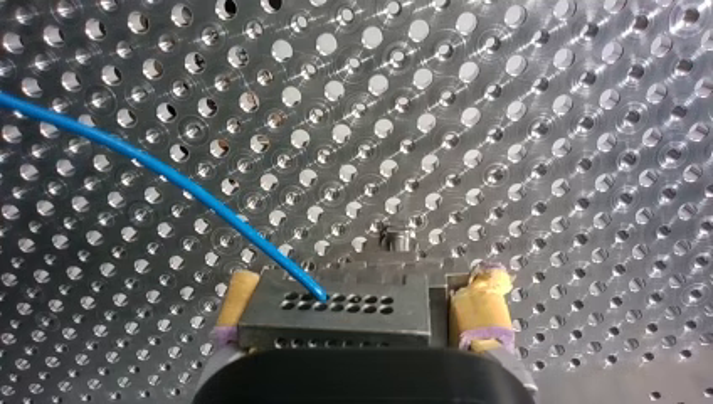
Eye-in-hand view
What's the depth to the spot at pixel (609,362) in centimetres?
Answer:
29.5cm.
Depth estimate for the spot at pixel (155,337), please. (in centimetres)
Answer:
30.0cm.
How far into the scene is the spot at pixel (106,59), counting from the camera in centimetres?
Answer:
23.0cm.
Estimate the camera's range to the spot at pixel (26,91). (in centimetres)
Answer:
23.8cm.
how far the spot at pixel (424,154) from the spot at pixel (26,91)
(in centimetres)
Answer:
19.0cm.
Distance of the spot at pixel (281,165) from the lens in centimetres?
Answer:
24.9cm.
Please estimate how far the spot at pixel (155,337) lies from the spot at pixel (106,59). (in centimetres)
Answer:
15.9cm.
